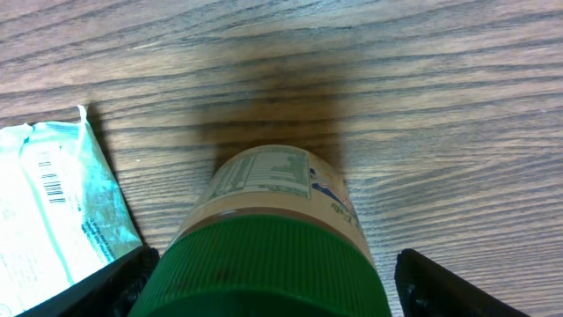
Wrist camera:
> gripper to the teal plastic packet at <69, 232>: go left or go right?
left
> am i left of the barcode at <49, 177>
no
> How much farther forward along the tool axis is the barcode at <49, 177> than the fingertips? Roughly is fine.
3 cm
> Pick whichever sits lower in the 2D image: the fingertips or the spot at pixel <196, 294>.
the spot at pixel <196, 294>
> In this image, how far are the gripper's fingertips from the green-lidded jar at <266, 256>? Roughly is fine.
4 cm
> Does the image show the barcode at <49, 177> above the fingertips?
yes
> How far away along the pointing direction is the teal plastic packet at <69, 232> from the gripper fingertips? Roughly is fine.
3 cm
